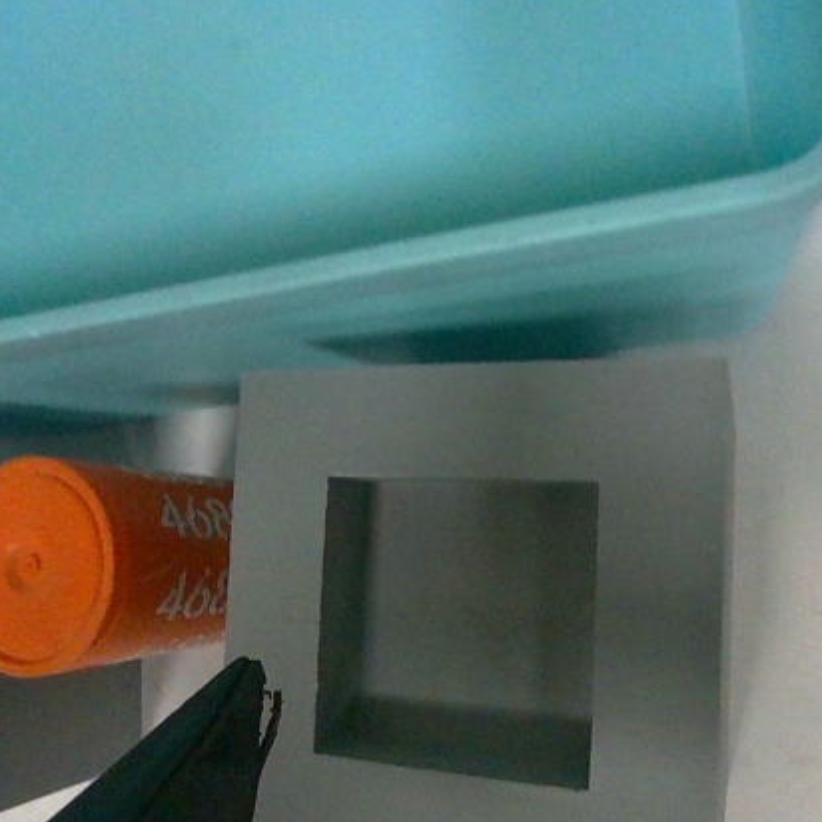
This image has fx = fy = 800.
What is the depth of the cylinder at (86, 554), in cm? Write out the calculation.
Actual size ≈ 4.3 cm
Opposite edges: (83, 669), (90, 466)
Size in the image = sqrt((90 - 83)^2 + (669 - 466)^2) = 203 px
Distance from the camera = focal length * actual size / size in the image = 800 * 4.3 / 203 = 16.9 cm
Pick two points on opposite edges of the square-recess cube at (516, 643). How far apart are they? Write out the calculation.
Actual size ≈ 9.1 cm
Opposite edges: (228, 637), (725, 649)
Size in the image = sqrt((725 - 228)^2 + (649 - 637)^2) = 497 px
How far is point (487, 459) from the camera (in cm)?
13.8
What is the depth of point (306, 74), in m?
0.243
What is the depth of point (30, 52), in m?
0.284
